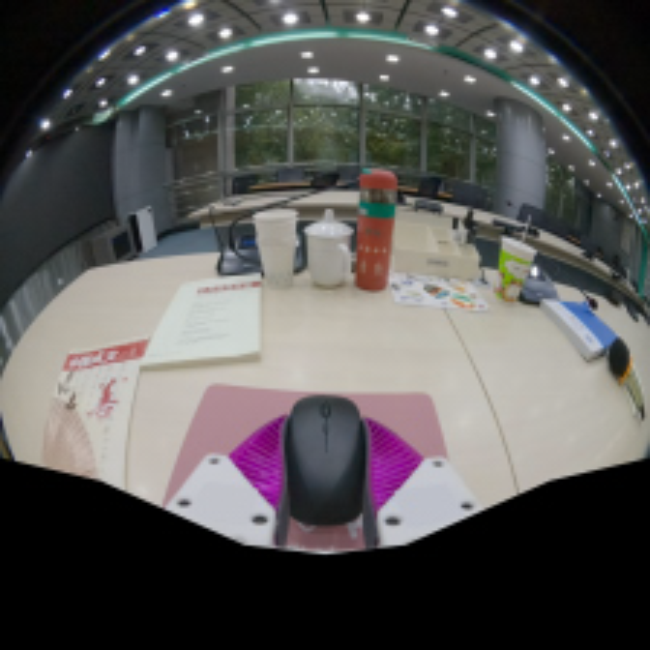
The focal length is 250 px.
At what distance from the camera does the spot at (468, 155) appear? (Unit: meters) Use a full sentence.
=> The range from the camera to the spot at (468, 155) is 3.898 m.
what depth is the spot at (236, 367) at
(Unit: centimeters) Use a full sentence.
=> The camera is separated from the spot at (236, 367) by 30.6 cm.
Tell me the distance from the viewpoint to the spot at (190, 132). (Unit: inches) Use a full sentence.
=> The camera is separated from the spot at (190, 132) by 130.0 in.
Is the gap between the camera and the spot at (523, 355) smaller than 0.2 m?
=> no
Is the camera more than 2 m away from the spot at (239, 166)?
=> yes
